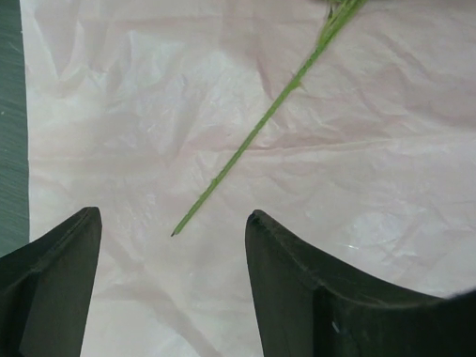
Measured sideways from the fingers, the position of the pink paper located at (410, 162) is 207 mm right.
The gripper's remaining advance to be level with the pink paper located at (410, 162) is 149 mm.
